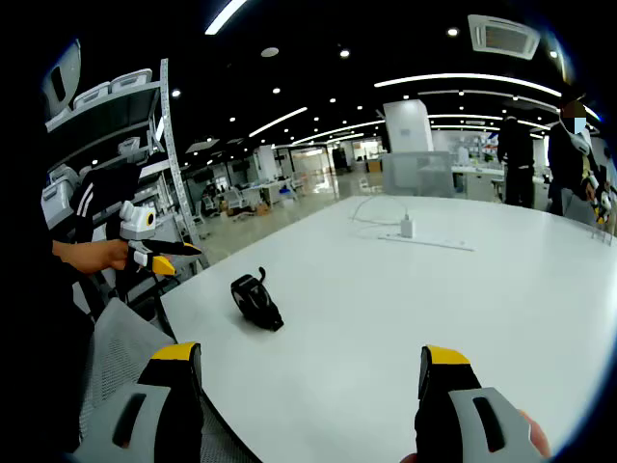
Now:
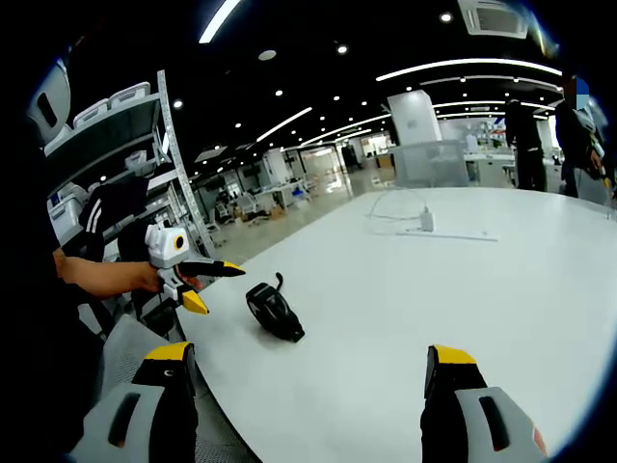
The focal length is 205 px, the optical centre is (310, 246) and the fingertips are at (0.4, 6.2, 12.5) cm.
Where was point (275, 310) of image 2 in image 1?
[257, 300]
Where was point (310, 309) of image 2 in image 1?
[292, 303]
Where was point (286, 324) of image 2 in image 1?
[267, 314]
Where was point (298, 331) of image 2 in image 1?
[277, 321]
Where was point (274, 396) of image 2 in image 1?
[254, 381]
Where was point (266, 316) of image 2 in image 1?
[249, 306]
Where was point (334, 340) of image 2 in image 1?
[311, 332]
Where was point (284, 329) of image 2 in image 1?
[265, 318]
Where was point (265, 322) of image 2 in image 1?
[247, 312]
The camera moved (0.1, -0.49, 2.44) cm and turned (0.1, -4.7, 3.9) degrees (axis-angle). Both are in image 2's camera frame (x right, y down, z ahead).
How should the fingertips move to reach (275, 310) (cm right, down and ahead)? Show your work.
Same point in image 1: (257, 300)
Lens distortion: small
Without the rotation = (257, 300) rotated by (-0.1, 4.7, -3.9) degrees = (278, 302)
Shift in y = 302 - 310 = -8 px, too small to triangulate
Estimated depth ~ 29.8 cm
Right of the camera ~ -5.4 cm
Down from the camera ~ 9.7 cm
Offset = (right, down, depth) - fingertips = (-5.4, 9.7, 29.8) - (0.4, 6.2, 12.5) = (-5.8, 3.5, 17.3) cm
If I closed now, would that point be between the fingertips? no
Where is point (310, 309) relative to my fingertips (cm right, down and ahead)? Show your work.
Same point in image 1: (292, 303)
Lens distortion: small
Without the rotation = (292, 303) rotated by (-0.1, 4.7, -3.9) degrees = (313, 304)
Shift in y = 304 - 309 = -5 px, too small to triangulate
Estimated depth ~ 36.7 cm
Right of the camera ~ 0.1 cm
Down from the camera ~ 11.6 cm
Offset = (right, down, depth) - fingertips = (0.1, 11.6, 36.7) - (0.4, 6.2, 12.5) = (-0.3, 5.4, 24.2) cm
If I closed now, would that point be between the fingertips? no
